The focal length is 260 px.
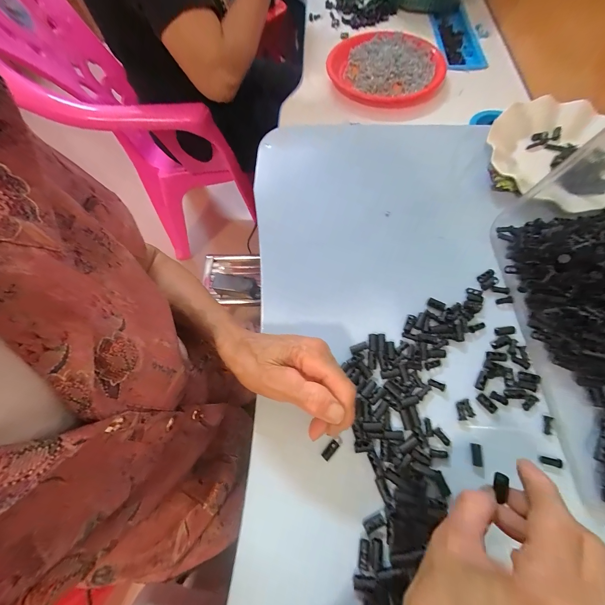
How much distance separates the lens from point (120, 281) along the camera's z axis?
0.649 ft

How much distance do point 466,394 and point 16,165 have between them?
365 mm

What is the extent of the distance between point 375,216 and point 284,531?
474 millimetres

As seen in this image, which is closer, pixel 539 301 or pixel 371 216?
pixel 539 301

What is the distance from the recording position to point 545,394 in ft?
0.816

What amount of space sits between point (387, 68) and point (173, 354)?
68.7 centimetres

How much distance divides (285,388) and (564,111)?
49.6 centimetres

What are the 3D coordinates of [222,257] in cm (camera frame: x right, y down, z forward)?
(-27.9, -15.8, 91.3)

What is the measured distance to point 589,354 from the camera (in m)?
0.247

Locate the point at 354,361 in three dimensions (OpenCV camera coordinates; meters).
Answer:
(0.053, 0.060, 0.267)

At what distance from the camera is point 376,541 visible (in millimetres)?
214

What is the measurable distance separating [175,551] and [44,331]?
0.354 meters

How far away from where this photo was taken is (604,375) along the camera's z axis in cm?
23.9

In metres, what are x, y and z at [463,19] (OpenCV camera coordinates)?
(0.381, -0.672, 0.617)

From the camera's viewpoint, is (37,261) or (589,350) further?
(589,350)

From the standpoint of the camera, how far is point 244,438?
388 millimetres

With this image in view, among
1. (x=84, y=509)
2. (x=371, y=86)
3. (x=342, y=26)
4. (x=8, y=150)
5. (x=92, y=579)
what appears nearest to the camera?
(x=8, y=150)

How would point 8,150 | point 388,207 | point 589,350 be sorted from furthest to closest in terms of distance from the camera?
point 388,207, point 589,350, point 8,150

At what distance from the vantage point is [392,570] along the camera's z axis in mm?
204

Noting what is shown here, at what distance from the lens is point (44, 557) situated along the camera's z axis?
14.6 cm

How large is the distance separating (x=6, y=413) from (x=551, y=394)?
1.338 feet

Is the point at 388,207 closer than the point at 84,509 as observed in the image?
No

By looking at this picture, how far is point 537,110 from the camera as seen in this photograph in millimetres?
338
